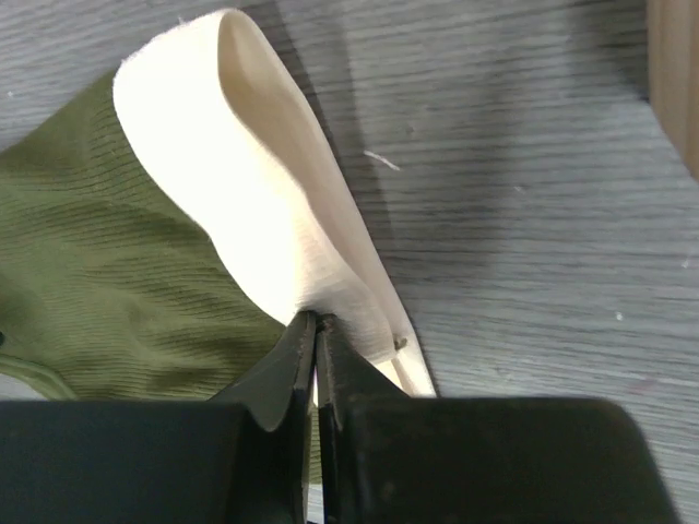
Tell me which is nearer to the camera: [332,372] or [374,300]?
[332,372]

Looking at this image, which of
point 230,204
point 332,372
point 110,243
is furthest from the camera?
point 110,243

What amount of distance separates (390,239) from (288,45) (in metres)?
0.055

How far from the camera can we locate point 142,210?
0.147m

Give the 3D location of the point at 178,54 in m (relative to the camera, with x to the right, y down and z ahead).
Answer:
(-0.041, -0.050, 0.111)

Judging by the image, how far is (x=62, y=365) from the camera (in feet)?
0.691

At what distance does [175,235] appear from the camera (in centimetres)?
14.8

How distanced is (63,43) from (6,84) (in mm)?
34

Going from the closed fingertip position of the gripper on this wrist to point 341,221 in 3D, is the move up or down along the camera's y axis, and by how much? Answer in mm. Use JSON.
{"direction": "up", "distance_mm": 31}

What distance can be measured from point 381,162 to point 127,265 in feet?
0.316

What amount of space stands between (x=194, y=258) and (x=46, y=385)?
5.47 inches

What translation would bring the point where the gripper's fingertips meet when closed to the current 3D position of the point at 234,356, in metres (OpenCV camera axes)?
(-0.029, 0.013, 0.015)

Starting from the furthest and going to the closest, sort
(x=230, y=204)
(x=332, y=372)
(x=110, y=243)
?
1. (x=110, y=243)
2. (x=230, y=204)
3. (x=332, y=372)

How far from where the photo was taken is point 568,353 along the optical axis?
129mm

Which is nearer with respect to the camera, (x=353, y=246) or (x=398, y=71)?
(x=398, y=71)

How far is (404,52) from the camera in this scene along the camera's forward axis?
106 millimetres

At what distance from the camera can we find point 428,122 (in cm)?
11.1

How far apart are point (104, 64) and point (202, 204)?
52 millimetres

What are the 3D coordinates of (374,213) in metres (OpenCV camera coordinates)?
(0.006, -0.013, 0.128)

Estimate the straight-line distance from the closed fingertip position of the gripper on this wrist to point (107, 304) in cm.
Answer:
8.6

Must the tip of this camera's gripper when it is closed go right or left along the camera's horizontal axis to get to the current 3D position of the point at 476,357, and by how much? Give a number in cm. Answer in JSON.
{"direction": "right", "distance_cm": 4.8}

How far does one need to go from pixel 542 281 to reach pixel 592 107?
43 mm

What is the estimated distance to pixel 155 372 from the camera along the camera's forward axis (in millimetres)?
185

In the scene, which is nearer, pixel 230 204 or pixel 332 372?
pixel 332 372

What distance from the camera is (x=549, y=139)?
105mm

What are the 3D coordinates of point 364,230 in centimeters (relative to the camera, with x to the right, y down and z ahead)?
(0.4, -0.8, 12.9)

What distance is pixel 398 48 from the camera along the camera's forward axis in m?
0.106
